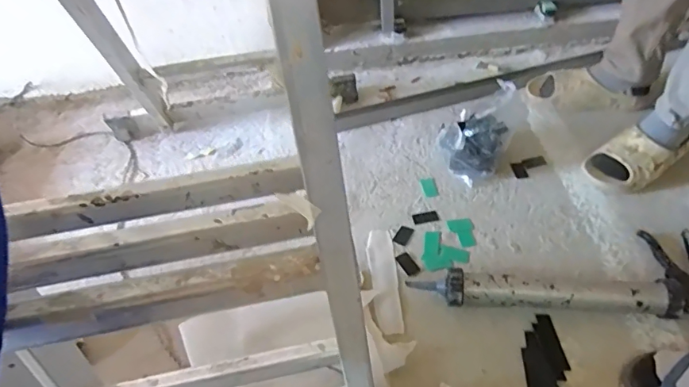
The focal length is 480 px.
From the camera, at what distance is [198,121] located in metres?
1.226

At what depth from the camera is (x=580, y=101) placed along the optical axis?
1.170 m

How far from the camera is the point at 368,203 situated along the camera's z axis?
3.396ft

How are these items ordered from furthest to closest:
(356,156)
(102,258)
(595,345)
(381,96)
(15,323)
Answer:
(381,96) → (356,156) → (595,345) → (102,258) → (15,323)

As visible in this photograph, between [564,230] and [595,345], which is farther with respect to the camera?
[564,230]

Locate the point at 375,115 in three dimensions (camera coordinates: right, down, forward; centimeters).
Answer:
(7.9, -19.7, 121.1)

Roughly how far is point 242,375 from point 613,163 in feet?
2.772

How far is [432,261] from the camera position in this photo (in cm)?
92.9

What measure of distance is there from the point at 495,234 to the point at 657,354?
33.9cm

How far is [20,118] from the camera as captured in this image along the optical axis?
1.397 m

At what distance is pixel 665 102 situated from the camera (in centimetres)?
96.0

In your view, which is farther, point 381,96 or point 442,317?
point 381,96

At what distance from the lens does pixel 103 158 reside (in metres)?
1.256

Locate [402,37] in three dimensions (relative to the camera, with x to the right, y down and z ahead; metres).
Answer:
(0.157, -0.421, 1.296)

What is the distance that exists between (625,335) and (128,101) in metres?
1.335

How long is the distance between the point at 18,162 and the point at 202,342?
79.7 cm

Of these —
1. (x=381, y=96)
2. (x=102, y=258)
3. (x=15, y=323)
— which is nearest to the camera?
(x=15, y=323)

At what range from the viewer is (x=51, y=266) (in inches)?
15.93

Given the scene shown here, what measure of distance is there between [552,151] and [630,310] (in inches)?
16.54

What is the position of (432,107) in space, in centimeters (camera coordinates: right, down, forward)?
(22.4, -21.8, 121.1)

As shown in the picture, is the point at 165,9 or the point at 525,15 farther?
the point at 525,15

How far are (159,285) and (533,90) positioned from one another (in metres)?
1.087

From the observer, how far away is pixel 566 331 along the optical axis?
0.803 metres
